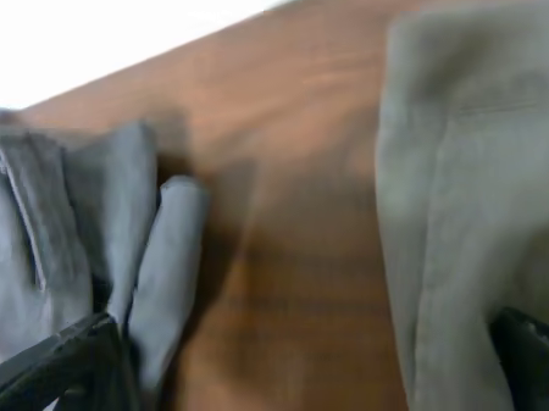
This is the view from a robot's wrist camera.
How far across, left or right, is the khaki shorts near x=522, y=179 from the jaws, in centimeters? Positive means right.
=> 7
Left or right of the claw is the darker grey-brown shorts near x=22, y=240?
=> left
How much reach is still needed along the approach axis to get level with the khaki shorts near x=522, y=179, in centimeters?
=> 4
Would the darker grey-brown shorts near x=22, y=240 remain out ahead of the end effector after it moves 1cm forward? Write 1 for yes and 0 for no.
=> 1
